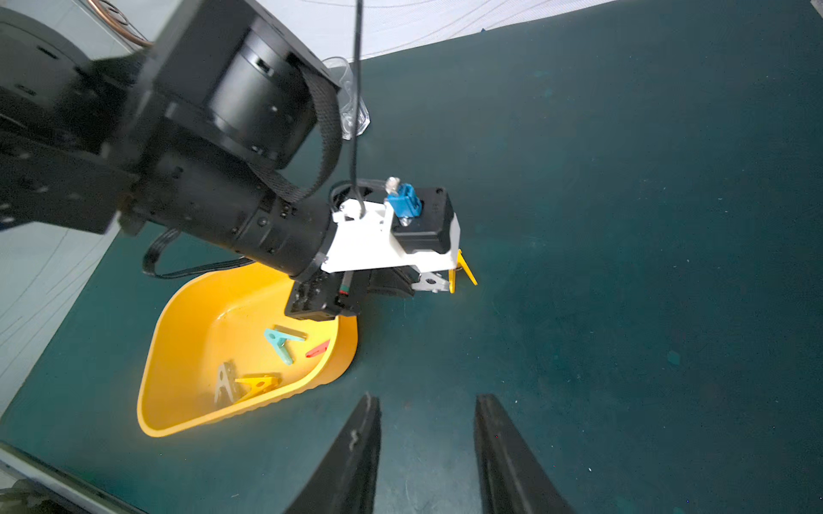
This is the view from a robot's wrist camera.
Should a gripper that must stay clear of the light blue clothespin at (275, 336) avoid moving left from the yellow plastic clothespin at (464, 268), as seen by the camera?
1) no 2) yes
2
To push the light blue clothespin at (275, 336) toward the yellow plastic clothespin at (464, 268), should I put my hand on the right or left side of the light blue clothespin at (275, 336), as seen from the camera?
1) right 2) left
2
